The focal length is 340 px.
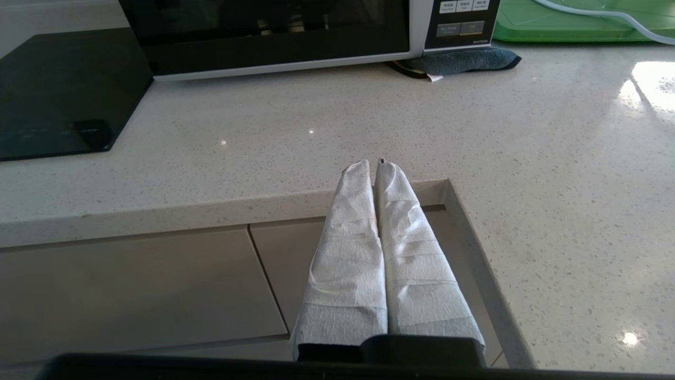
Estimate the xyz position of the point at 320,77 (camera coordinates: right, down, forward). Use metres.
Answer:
(-0.030, -0.168, 0.505)

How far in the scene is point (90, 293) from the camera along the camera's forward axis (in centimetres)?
43.7

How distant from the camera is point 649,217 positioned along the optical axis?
0.296m

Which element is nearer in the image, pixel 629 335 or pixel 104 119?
pixel 629 335

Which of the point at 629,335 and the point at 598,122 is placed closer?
the point at 629,335

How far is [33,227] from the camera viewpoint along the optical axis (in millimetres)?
342

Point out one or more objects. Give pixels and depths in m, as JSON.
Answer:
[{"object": "microwave", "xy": [275, 31], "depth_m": 0.452}]

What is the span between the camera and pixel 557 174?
0.338 meters

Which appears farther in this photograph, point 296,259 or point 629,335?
point 296,259

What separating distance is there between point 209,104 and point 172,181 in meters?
0.152

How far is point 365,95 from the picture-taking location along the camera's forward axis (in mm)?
461

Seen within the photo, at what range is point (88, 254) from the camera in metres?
0.387

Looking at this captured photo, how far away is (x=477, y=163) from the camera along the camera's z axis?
354 millimetres

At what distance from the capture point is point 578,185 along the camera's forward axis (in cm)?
32.6

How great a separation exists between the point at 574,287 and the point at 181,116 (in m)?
0.478

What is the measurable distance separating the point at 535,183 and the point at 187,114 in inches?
17.06

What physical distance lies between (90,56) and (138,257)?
0.420 m

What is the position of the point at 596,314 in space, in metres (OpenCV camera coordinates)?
(0.185, 0.090, 0.240)
